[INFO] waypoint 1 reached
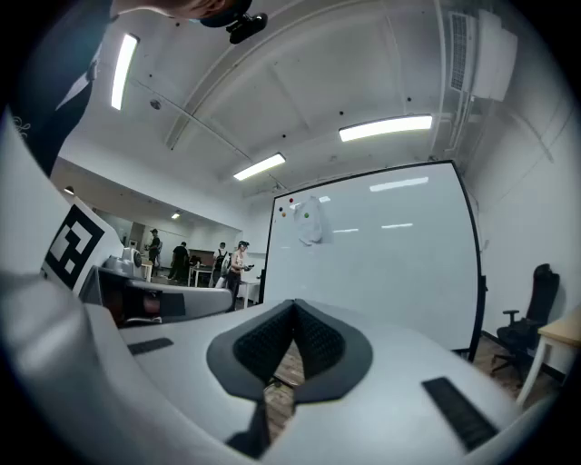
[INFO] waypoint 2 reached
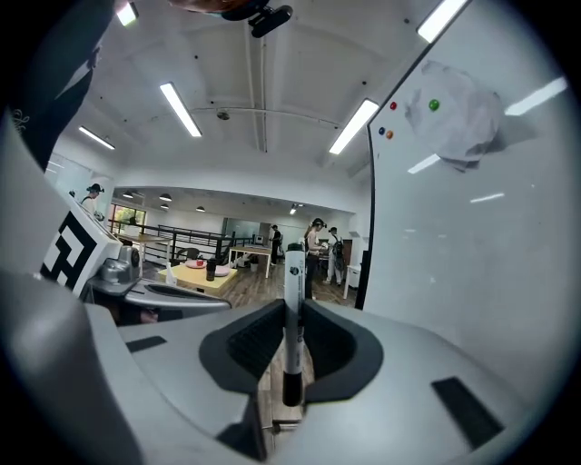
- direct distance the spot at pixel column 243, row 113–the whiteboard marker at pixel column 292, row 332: 11ft
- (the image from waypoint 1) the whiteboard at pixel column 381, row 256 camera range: 2ft
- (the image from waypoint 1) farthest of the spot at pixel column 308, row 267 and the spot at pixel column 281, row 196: the spot at pixel column 281, row 196
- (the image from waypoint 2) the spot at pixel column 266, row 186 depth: 10ft
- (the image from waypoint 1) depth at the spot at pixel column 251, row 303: 11ft
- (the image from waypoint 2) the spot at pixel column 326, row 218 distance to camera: 16ft
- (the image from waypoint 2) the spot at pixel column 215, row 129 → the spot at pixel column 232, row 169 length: 3ft
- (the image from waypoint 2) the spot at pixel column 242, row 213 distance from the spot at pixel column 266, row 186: 7ft
